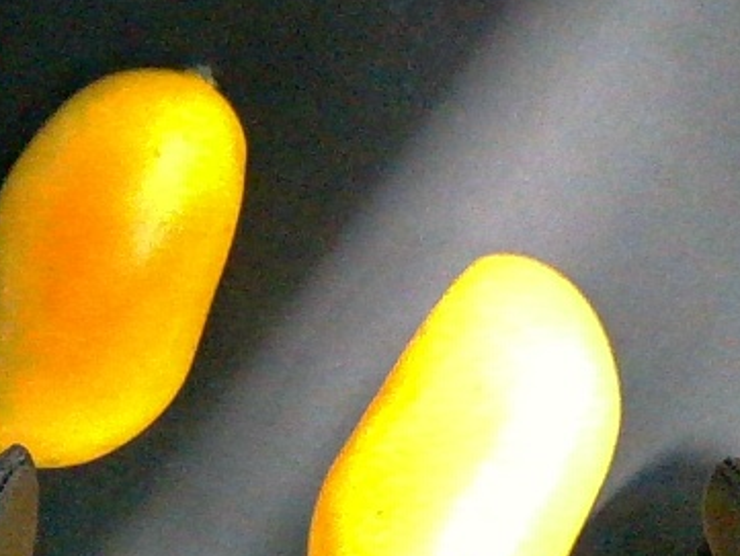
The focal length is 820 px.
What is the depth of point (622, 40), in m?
0.224
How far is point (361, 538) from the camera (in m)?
0.193
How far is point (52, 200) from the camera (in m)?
0.207
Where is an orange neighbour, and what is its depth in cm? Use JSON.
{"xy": [109, 269], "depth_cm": 20.5}
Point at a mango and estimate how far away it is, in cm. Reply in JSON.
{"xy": [464, 485], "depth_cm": 18.6}
